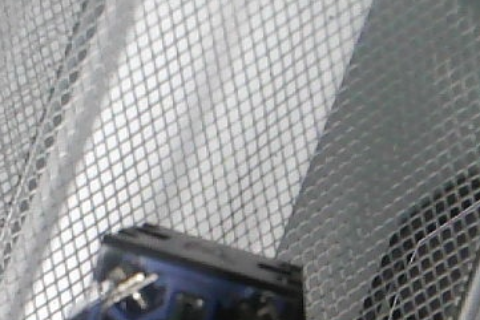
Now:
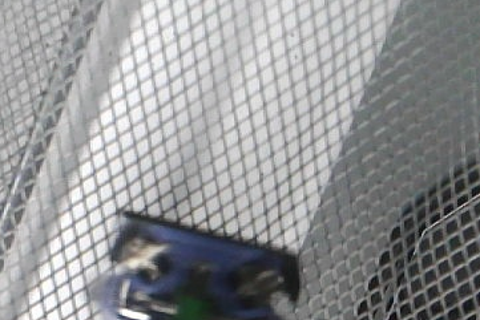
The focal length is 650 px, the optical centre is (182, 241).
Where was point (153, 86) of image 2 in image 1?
[146, 104]
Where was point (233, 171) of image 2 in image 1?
[215, 173]
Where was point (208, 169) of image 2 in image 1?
[194, 175]
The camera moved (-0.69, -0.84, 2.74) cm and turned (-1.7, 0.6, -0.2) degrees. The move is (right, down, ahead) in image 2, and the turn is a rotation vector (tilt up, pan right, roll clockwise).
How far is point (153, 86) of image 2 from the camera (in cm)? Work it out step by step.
Match in image 1: (146, 104)
Lens distortion: small
With the camera's turn undone = (146, 104) rotated by (1.7, -0.6, 0.2) degrees = (139, 83)
Parallax in x = 139 - 153 = -14 px
Pixels from centre = 139 - 182 = -43 px
Depth = (focal length · move right - pixels from centre · move ahead) / parallax = (650 · (-0.69) - (-43) · 2.74) / (-14) = (-448.5 - (-117.82)) / (-14) = -330.68 / (-14) = 23.6 cm
